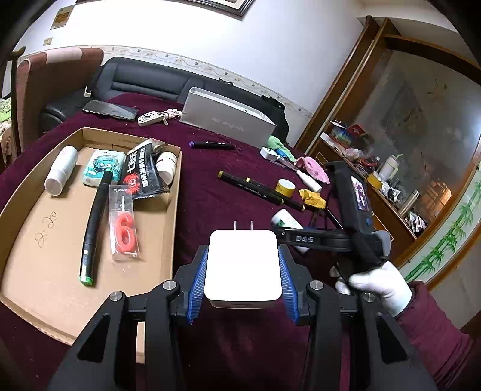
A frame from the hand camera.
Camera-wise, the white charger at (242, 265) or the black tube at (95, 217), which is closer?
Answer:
The white charger is closer.
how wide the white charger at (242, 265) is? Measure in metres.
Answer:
Around 0.040 metres across.
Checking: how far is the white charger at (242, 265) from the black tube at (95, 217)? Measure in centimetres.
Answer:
Around 15.7 centimetres.
